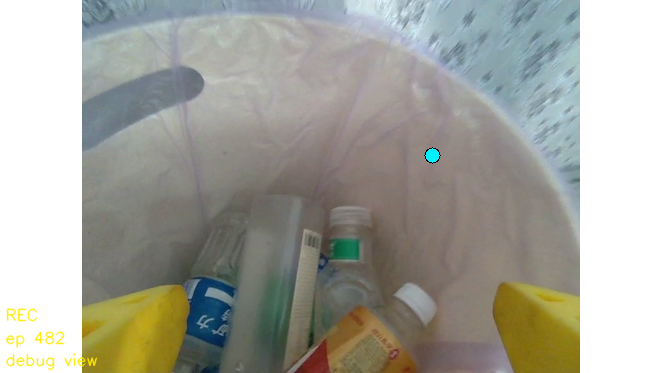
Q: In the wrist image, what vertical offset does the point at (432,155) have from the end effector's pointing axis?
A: up by 3 millimetres
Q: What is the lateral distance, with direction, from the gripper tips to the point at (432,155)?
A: right by 63 millimetres
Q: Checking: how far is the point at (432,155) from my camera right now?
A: around 204 millimetres
